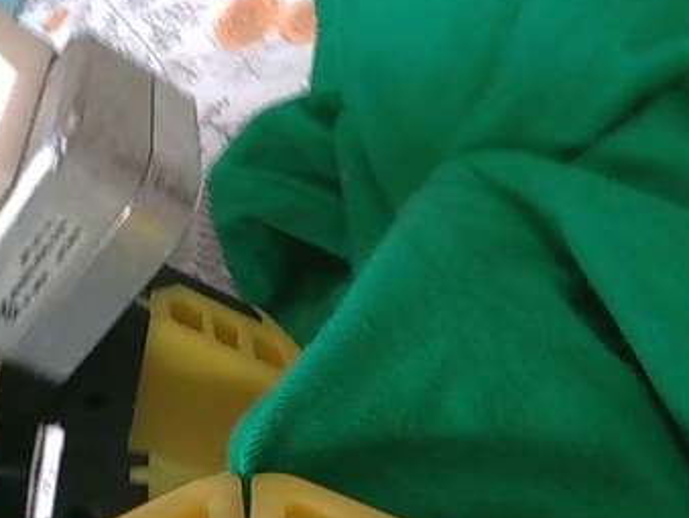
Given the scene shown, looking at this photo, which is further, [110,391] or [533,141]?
[533,141]

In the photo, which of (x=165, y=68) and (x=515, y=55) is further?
(x=165, y=68)

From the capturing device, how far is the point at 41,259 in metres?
0.113

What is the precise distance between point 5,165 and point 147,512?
2.06 inches

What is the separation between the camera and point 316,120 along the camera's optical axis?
0.292m

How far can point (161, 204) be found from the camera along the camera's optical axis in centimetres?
11.3

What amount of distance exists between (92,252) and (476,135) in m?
0.120

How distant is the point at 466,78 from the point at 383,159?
0.126 ft

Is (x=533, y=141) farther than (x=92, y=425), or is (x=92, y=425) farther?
(x=533, y=141)

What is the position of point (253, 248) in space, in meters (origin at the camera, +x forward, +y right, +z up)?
(0.286, -0.033, 0.004)

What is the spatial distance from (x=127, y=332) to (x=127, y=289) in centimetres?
4.5

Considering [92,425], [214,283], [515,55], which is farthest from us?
[214,283]

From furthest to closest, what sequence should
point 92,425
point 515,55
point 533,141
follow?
1. point 515,55
2. point 533,141
3. point 92,425

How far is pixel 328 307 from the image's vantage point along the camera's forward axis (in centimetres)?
28.5

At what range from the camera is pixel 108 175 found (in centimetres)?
10.7

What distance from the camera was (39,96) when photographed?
109mm

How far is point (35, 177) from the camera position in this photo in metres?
0.103

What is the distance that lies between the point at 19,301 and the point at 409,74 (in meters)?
0.179

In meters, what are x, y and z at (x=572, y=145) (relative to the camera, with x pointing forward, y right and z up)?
(0.196, 0.053, 0.027)

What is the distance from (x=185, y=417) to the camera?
168 mm

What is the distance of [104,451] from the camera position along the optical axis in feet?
0.469

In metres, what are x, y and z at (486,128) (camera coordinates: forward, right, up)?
(0.206, 0.035, 0.033)
